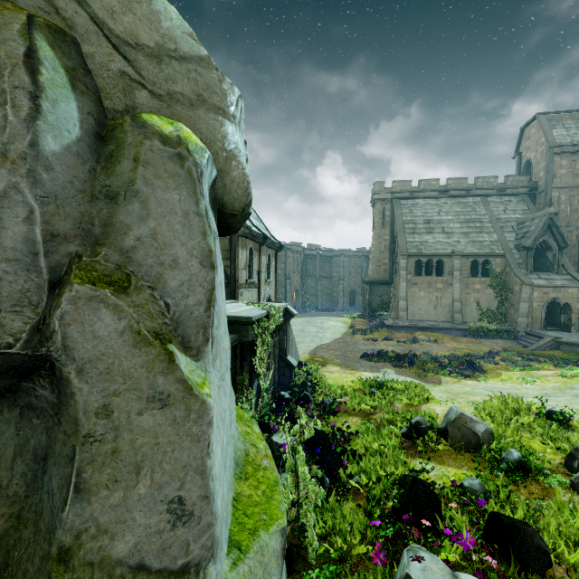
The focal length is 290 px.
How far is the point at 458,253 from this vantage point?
27.7 meters

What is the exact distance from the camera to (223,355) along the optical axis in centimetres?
387

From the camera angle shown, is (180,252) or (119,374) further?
(180,252)

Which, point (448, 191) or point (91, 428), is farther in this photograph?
point (448, 191)

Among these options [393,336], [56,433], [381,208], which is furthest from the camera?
[381,208]

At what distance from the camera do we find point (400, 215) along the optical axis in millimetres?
32594

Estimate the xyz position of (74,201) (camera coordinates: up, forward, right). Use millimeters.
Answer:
(776, 2547, -1890)

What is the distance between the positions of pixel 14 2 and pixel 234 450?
5.27 m

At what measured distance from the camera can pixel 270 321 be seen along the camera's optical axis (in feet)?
33.3

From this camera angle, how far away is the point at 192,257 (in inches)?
118

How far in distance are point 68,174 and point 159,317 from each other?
1.47 meters

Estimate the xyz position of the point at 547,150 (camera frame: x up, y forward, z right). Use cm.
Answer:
(1427, 2975, 2654)

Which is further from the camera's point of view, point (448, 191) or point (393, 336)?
point (448, 191)

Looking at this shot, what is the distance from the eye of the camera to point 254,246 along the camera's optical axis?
1759 centimetres

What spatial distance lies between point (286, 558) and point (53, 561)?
3702 millimetres

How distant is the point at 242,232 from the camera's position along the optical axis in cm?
1438

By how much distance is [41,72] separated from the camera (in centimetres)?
247

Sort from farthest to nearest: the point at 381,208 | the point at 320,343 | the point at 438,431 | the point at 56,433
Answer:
the point at 381,208 > the point at 320,343 > the point at 438,431 > the point at 56,433

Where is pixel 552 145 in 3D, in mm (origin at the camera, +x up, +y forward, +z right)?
(14572, 29234, 26539)

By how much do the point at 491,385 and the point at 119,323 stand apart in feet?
50.5

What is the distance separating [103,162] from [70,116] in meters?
0.42

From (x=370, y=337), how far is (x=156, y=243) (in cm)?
2449

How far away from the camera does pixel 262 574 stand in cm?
290
